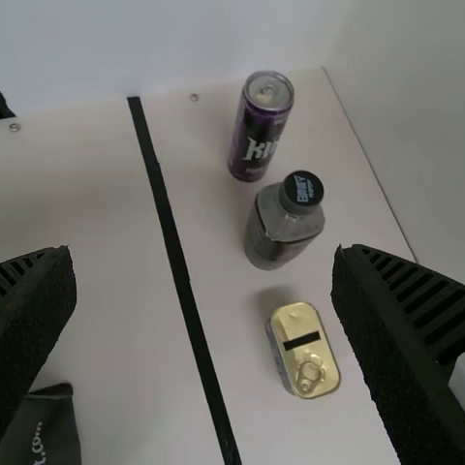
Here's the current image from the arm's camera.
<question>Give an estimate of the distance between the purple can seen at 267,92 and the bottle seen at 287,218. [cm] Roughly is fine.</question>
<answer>14 centimetres</answer>
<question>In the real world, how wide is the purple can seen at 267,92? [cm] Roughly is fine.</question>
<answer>5 centimetres</answer>
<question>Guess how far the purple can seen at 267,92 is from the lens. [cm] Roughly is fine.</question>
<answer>40 centimetres</answer>
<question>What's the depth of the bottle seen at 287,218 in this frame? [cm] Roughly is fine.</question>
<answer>37 centimetres</answer>
